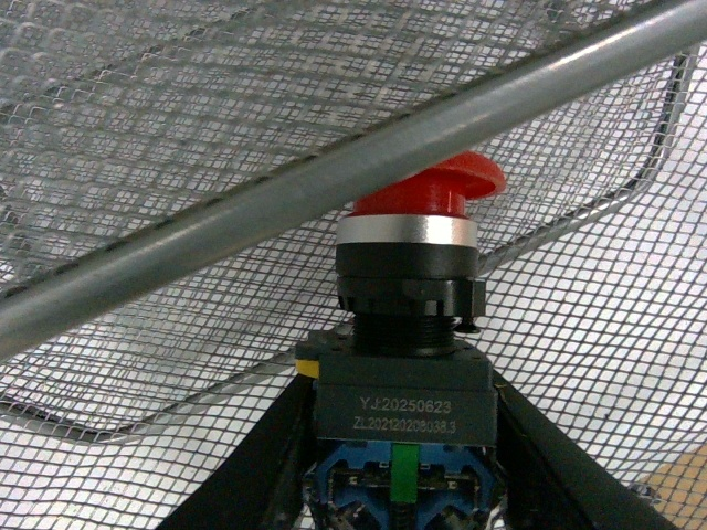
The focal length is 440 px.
Range to the button @ column 403, row 410, in millimeters? Digits only.
Answer: 74
Estimate the real-world distance between the red cap @ column 431, row 188 and the button @ column 403, row 410. (Unit: millimeters) Digits only.
Answer: 39
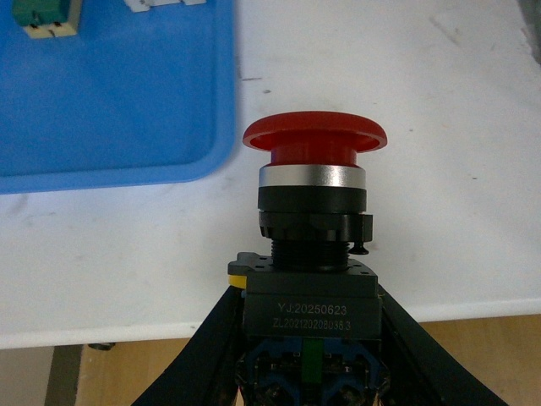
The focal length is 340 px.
Range to the surface at column 502, row 31, in millimeters? Digits only.
Answer: 308
Estimate the real-world distance between the button @ column 313, row 203 and the surface at column 502, row 31. (Unit: millimeters) Digits only.
Answer: 347
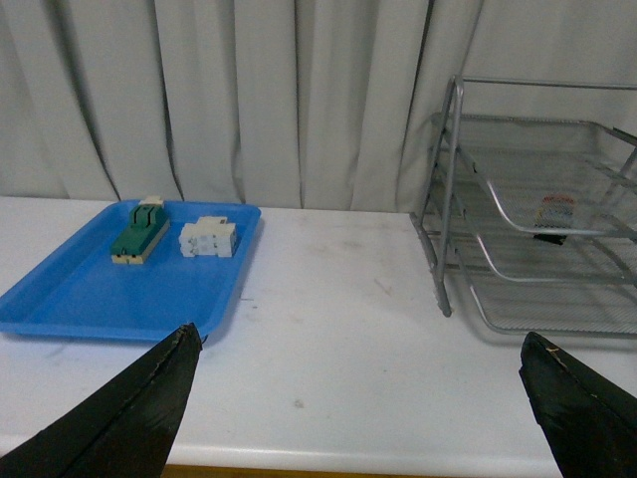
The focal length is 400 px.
Range to the surface at column 575, row 333, in millimeters? Digits only.
Answer: 453
Estimate the real-world distance between the surface at column 223, row 241 and the green-beige switch block @ column 139, row 232. (Unit: millimeters) Digits only.
Answer: 131
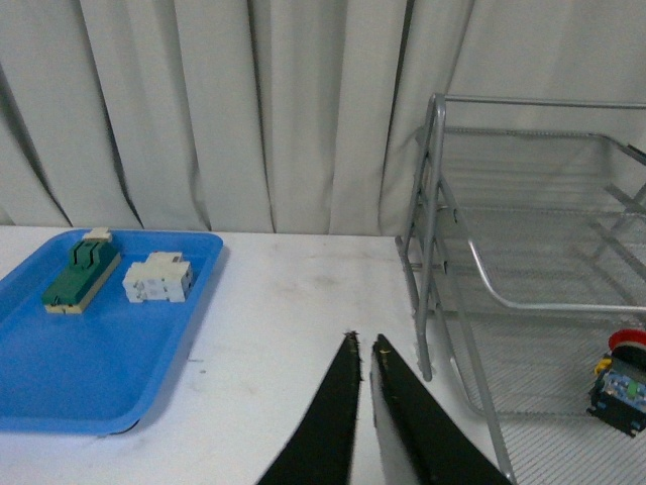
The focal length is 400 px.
Range to the green-beige switch block @ column 80, row 274, in millimeters? Digits only.
Answer: 530
Estimate the real-world distance between the button @ column 621, row 380 and the green-beige switch block @ column 80, row 274. (Unit: millimeters) Digits only.
Answer: 592
